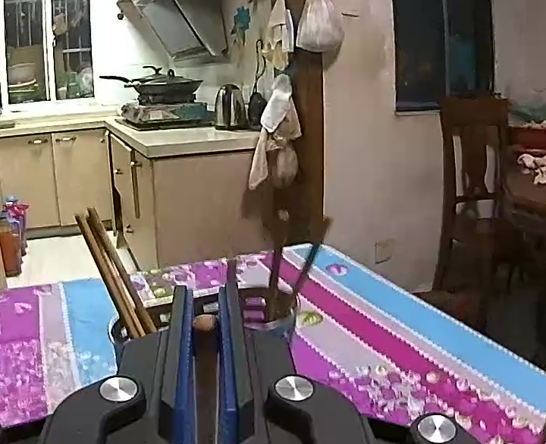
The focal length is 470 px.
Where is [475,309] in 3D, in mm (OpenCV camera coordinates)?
(880, 387, 1870)

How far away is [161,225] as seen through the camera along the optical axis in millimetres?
1792

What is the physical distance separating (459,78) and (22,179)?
272.2 cm

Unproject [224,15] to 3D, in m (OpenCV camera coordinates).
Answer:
(-0.235, -1.071, 2.262)

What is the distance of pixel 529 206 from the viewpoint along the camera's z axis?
109.7cm

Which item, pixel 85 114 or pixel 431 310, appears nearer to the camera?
pixel 431 310

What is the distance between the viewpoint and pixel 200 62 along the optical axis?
8.508 ft

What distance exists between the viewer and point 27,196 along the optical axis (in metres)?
2.84

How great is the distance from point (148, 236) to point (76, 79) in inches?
79.57

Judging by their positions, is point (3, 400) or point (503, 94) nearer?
point (3, 400)

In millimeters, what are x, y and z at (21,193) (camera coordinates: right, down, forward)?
(-1678, -169, 2814)

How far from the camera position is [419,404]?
44.9cm

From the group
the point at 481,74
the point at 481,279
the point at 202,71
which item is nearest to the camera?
the point at 481,279

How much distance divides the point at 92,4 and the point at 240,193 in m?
2.38

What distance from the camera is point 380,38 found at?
168.9cm

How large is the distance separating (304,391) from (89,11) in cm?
379.1

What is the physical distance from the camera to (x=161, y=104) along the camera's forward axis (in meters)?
2.27

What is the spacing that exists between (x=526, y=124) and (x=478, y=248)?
2.056 ft

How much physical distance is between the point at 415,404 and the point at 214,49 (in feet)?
7.07

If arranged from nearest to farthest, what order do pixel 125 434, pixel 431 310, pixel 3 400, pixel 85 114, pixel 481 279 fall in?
pixel 125 434 → pixel 3 400 → pixel 431 310 → pixel 481 279 → pixel 85 114

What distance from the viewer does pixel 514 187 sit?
123.6 centimetres

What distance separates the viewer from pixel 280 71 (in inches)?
66.02

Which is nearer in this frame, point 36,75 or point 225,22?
point 225,22
